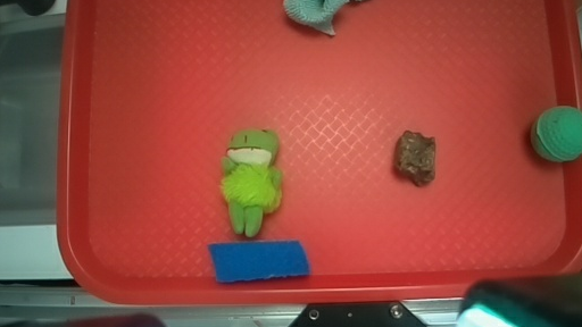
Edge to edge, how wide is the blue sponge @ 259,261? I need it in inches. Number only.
1.2
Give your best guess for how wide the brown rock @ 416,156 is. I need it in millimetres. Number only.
29
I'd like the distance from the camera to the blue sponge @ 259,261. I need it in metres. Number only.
0.272
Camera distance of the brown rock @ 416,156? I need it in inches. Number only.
10.6
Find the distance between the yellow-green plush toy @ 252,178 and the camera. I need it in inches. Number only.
10.5
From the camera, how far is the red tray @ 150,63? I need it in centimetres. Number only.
29.2
